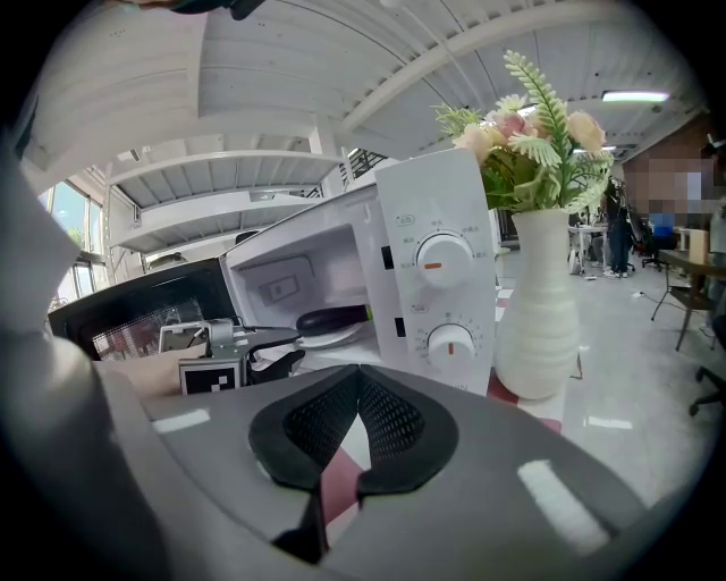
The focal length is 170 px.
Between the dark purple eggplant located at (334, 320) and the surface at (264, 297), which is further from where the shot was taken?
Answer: The surface at (264, 297) is the farther one.
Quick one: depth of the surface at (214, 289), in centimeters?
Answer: Depth: 26.9 cm.
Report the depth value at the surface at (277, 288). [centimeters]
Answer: Maybe 42.7 cm.
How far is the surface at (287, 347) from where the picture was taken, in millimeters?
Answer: Close to 293 mm.
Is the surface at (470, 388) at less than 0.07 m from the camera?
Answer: no
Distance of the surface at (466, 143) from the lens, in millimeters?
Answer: The depth is 94 mm.
